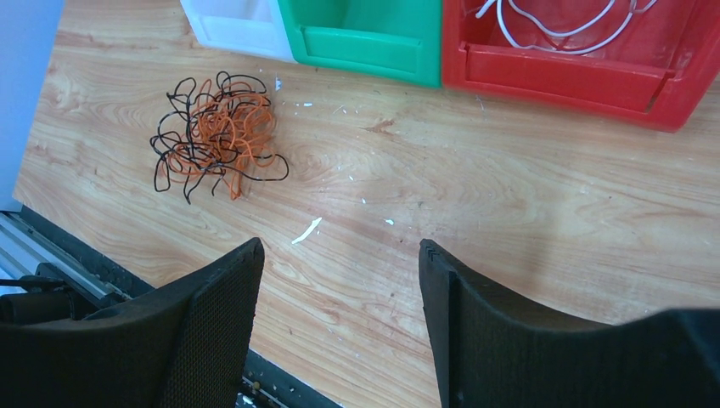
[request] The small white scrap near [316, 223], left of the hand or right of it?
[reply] Left.
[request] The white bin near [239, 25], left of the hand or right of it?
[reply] Left.
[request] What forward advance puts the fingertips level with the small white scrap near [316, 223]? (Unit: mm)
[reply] 93 mm.
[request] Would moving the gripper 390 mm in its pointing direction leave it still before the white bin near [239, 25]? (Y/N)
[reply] N.
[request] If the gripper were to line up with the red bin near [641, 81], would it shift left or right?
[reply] Right.
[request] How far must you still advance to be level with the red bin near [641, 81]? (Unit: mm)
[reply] 67 mm.
